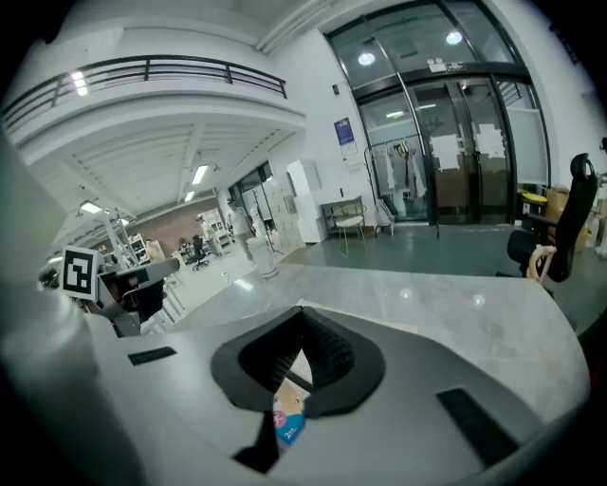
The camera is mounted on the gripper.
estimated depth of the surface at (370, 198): 230.7 cm
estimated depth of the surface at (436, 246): 152.0 cm
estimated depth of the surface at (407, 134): 170.4 cm
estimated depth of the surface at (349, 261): 189.5 cm
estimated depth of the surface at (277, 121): 189.1 cm
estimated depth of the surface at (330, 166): 247.2 cm
